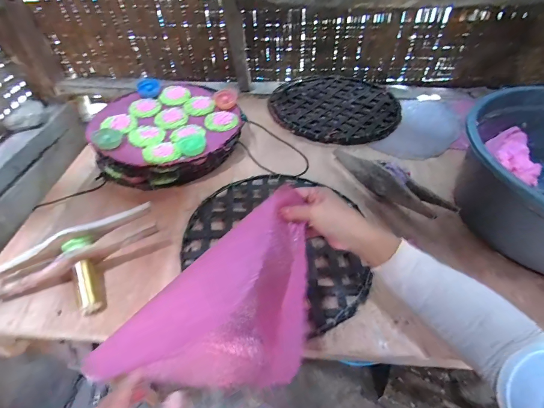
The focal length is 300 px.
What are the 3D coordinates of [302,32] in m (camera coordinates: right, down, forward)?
(0.099, -0.558, 0.976)

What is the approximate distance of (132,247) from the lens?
574 millimetres

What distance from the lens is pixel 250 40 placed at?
1007 millimetres

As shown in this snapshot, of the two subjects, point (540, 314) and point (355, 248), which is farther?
point (540, 314)

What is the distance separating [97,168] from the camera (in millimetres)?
718

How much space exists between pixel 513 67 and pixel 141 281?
3.985ft

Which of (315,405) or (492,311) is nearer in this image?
(492,311)

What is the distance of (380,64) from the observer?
3.270ft

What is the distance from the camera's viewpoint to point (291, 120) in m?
0.83

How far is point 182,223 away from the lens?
624 mm

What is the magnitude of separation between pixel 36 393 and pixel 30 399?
20mm

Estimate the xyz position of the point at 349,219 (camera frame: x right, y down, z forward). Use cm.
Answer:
(9.7, 1.9, 37.4)

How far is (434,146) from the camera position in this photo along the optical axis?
0.79m

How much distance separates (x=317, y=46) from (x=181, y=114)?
532 millimetres

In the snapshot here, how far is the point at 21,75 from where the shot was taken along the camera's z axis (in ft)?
3.37

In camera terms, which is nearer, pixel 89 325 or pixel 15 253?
pixel 89 325

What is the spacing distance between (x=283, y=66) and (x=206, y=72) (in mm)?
279

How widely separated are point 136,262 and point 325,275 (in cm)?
33.9

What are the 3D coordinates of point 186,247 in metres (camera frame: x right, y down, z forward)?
(-0.161, 0.083, 0.565)

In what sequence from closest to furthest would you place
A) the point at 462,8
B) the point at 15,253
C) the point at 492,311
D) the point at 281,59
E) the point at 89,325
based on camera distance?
the point at 492,311 < the point at 89,325 < the point at 15,253 < the point at 462,8 < the point at 281,59

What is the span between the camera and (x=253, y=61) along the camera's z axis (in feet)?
3.43

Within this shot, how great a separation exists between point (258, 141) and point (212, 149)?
6.28 inches

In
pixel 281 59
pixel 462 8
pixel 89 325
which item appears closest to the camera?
pixel 89 325
